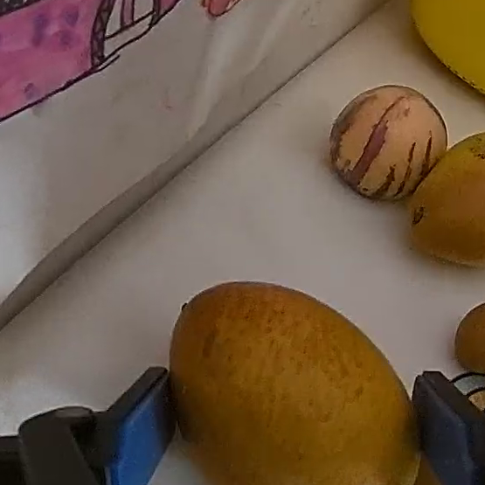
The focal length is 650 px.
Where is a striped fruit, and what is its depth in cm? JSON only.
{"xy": [387, 136], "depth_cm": 25.1}
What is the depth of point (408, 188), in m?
0.260
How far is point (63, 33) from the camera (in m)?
0.118
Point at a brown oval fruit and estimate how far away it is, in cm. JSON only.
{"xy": [295, 416], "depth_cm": 11.8}
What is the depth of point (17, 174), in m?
0.125
